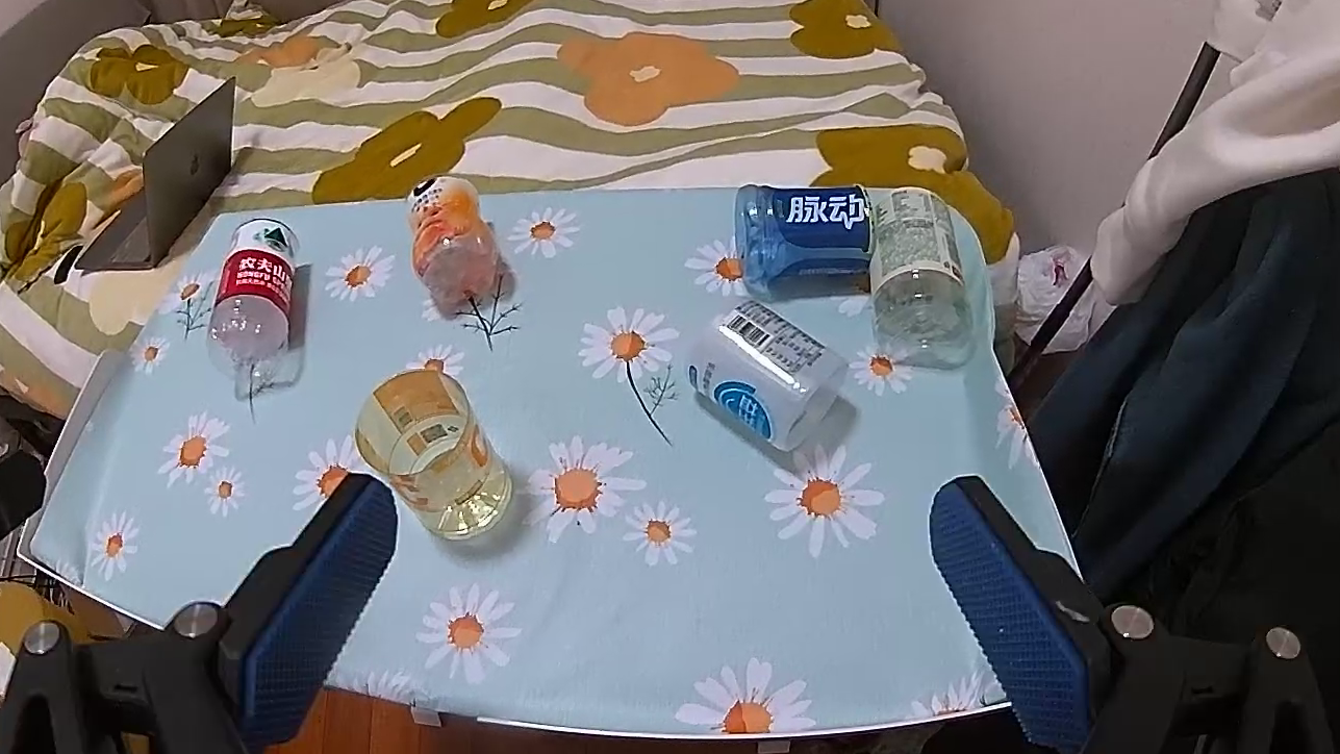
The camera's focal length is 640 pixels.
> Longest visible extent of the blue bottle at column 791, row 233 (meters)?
0.089 m
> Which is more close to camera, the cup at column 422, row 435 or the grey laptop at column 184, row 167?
the cup
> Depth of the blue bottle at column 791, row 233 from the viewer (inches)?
15.8 in
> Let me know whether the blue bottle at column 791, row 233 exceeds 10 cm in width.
no
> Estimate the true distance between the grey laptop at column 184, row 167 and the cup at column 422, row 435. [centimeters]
87.1 cm
